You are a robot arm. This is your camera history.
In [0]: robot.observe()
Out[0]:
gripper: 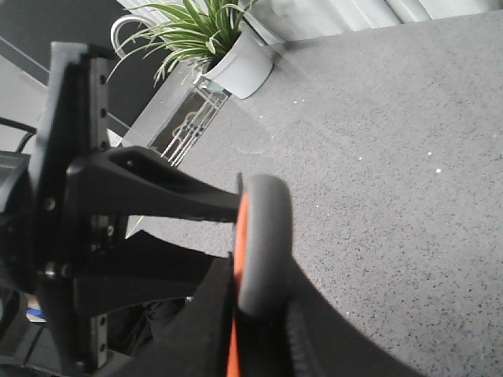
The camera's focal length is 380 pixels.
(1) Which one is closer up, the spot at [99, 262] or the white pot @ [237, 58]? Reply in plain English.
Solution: Should be the spot at [99, 262].
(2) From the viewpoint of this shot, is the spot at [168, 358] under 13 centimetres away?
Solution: yes
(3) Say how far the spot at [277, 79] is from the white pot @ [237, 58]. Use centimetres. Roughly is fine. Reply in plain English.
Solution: Best guess: 12 centimetres.
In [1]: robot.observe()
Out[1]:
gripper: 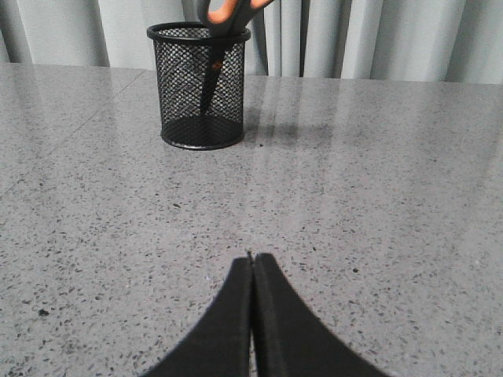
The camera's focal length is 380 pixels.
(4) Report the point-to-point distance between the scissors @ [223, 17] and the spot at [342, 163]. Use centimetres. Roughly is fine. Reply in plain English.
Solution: 15 centimetres or so.
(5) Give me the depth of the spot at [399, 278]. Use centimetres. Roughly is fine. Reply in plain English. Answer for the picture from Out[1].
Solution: Looks like 21 centimetres.
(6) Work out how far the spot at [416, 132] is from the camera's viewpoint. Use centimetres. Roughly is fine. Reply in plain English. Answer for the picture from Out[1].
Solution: I'd estimate 40 centimetres.
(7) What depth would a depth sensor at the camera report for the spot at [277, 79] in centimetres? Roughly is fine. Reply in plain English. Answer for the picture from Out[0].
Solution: The spot at [277, 79] sits about 102 centimetres away.
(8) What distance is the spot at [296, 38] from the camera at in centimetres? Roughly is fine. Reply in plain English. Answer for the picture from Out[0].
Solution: Around 107 centimetres.
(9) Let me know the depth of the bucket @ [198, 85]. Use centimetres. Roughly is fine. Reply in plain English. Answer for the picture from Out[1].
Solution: Depth: 32 centimetres.
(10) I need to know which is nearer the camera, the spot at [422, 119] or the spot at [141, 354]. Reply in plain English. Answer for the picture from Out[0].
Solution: It's the spot at [141, 354].
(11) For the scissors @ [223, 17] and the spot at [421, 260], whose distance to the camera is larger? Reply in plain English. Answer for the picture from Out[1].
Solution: The scissors @ [223, 17] is the more distant one.
